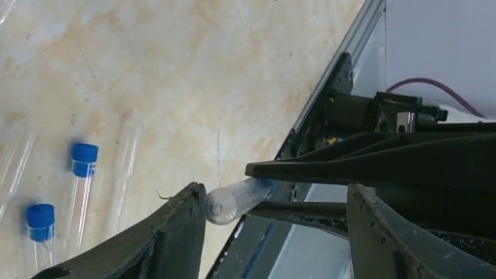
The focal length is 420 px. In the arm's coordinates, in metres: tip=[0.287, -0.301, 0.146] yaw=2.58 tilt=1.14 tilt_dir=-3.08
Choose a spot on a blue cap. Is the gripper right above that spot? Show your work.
Blue cap: at (40, 211)
Going straight down, the gripper lands at: (42, 135)
Error right in the image: about -0.011 m
Error up in the image: about -0.037 m
Image right, in the arm's axes = (cos(yaw), sin(yaw)) = (cos(2.58), sin(2.58)) = (-0.846, 0.533)
Image up, in the arm's axes = (-sin(yaw), cos(yaw)) = (-0.533, -0.846)
Move = error right * image right + error up * image up = -0.011 * (-0.846, 0.533) + (-0.037) * (-0.533, -0.846) = (0.029, 0.025) m
Target = tip + move = (0.287, -0.301) + (0.029, 0.025) = (0.316, -0.276) m
Distance to move = sqrt(0.029^2 + 0.025^2) = 0.038 m
Lined up (within 0.02 m)? 0.038 >= 0.02, so no
